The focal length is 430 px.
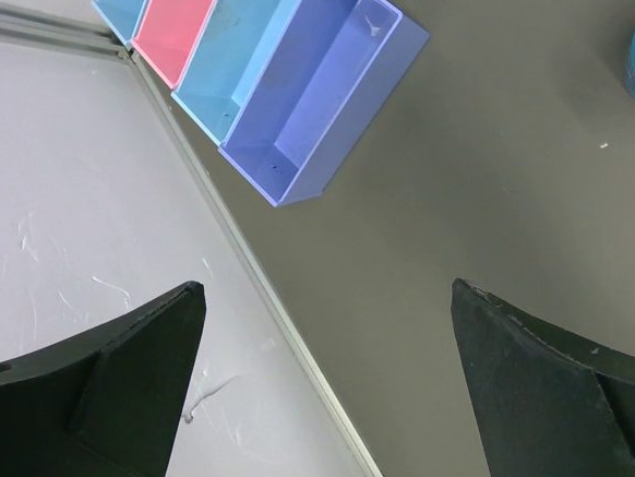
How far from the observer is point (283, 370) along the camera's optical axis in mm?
500

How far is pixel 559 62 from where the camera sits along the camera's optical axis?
283 mm

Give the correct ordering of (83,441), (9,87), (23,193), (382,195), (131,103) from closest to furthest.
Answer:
(83,441) → (382,195) → (23,193) → (9,87) → (131,103)

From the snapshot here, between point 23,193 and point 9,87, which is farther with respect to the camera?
point 9,87

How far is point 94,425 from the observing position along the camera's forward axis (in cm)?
8.2

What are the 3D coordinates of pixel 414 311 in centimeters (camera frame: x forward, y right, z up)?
(37.8, 8.6, -6.5)

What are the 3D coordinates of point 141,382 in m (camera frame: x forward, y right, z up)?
(0.102, -0.042, -0.034)

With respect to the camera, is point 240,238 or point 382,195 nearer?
point 382,195

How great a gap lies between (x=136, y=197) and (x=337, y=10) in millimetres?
300

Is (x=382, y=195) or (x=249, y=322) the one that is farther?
(x=249, y=322)

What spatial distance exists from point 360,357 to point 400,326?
0.192 feet

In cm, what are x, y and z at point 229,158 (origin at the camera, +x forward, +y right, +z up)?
(35.7, -7.3, 6.7)

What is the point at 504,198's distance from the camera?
0.318 metres

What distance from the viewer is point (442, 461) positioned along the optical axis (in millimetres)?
391

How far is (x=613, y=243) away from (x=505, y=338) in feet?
0.793

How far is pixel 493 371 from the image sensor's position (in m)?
0.110

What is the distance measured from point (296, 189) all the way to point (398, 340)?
16.7 centimetres

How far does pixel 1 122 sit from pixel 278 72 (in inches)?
11.43

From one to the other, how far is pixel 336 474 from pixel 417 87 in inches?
16.19

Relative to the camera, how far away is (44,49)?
19.56 inches

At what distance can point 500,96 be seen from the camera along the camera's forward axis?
0.307 metres

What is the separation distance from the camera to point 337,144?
13.77 inches

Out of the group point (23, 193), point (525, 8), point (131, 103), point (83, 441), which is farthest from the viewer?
point (131, 103)
